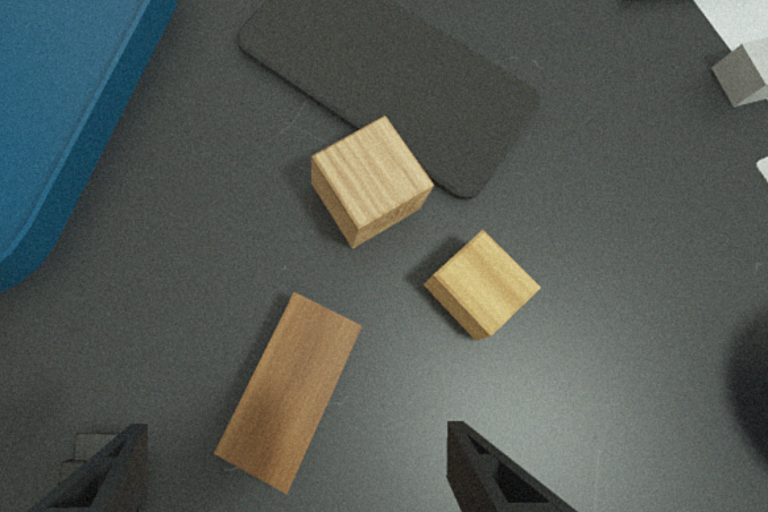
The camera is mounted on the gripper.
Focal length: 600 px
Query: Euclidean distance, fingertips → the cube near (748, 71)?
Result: approx. 11.7 inches
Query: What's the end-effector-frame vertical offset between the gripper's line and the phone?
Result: up: 4.1 inches
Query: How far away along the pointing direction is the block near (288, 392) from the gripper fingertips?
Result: approx. 4.3 inches
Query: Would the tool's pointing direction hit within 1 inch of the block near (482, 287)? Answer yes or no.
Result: no
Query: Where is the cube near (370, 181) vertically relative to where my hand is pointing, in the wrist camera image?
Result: up: 2.1 inches
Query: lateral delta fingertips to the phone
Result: right: 2.0 inches
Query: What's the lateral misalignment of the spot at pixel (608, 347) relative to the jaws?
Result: right: 5.6 inches
